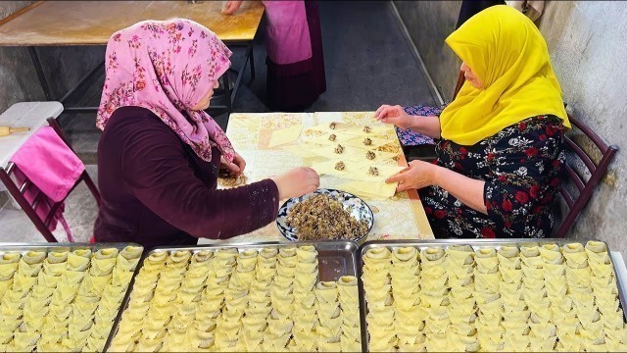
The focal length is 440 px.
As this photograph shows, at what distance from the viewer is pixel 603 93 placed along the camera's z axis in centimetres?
182

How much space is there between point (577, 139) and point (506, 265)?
939 mm

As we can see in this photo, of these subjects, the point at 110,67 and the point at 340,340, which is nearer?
the point at 340,340

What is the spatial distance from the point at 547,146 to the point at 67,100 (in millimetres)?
4027

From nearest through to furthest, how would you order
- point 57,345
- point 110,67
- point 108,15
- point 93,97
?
point 57,345 < point 110,67 < point 108,15 < point 93,97

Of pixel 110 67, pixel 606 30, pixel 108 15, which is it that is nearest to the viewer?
pixel 110 67

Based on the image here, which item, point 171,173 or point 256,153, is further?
point 256,153

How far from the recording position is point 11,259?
1447mm

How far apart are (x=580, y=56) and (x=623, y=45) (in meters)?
0.30

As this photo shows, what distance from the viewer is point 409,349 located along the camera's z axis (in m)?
1.19

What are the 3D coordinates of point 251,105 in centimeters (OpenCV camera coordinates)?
(-66, -75, 467)

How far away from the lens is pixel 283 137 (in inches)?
88.0

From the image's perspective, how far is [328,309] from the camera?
1291 mm

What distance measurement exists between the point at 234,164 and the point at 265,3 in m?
2.31

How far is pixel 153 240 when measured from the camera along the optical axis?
5.61 feet

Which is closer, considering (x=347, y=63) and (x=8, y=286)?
(x=8, y=286)

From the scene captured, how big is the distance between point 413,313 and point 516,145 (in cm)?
89

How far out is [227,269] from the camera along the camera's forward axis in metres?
1.41

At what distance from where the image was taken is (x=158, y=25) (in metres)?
1.50

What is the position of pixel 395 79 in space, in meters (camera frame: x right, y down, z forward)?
(0.96, -1.14, 5.18)

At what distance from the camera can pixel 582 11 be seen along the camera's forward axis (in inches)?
81.0

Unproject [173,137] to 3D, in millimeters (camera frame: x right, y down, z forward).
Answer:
(-454, -126, 1430)

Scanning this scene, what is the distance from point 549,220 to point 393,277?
983mm
